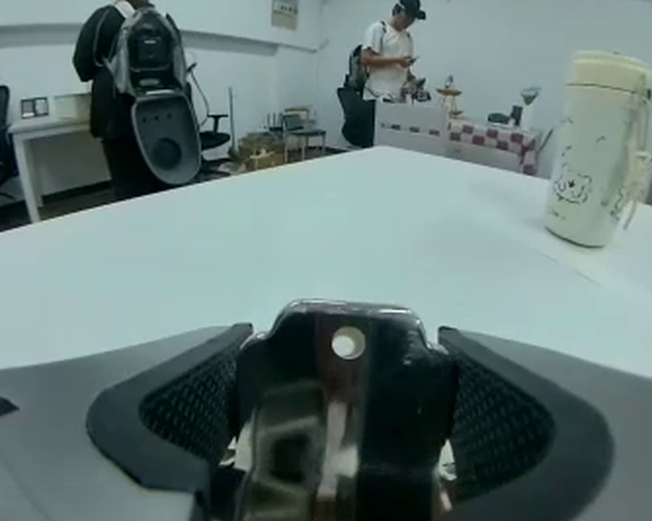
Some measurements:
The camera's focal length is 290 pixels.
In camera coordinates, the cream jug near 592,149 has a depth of 7.1 in.
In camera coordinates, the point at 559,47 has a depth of 69.2 in.
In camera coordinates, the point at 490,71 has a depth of 89.2 in.
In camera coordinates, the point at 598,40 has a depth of 59.0 in.
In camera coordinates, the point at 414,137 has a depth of 45.5 in.
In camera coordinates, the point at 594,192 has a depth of 7.6 in.
